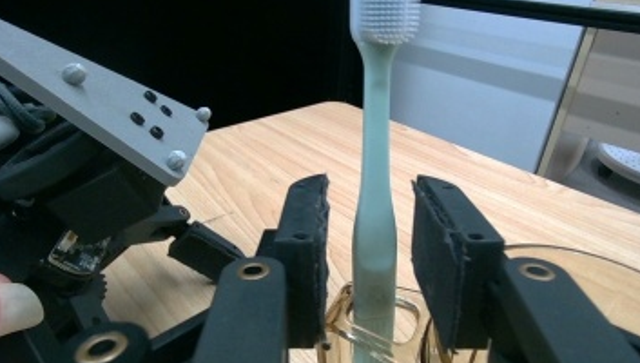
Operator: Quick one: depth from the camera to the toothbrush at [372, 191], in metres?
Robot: 0.096 metres.
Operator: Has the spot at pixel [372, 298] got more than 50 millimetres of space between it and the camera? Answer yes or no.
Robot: Yes.
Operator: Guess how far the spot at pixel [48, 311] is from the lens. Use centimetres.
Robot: 13.5 centimetres.
